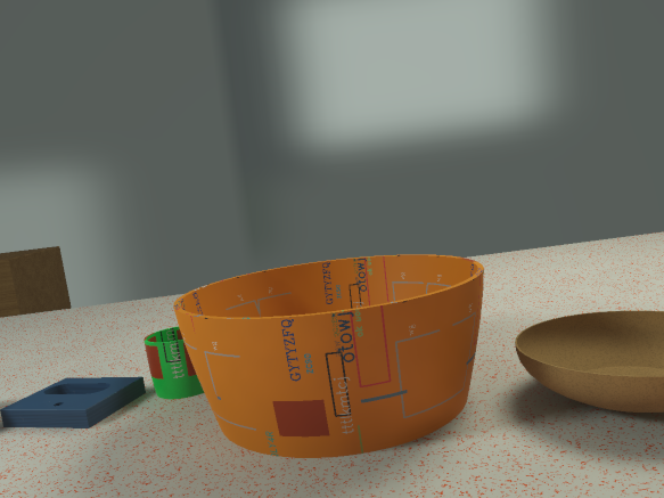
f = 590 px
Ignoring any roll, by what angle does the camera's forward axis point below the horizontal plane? 6 deg
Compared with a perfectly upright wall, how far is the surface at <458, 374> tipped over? 13 deg
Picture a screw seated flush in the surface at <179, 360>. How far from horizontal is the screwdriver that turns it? 1 deg
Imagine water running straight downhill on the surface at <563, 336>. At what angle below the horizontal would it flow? 58 deg
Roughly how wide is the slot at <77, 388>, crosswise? 1 inch
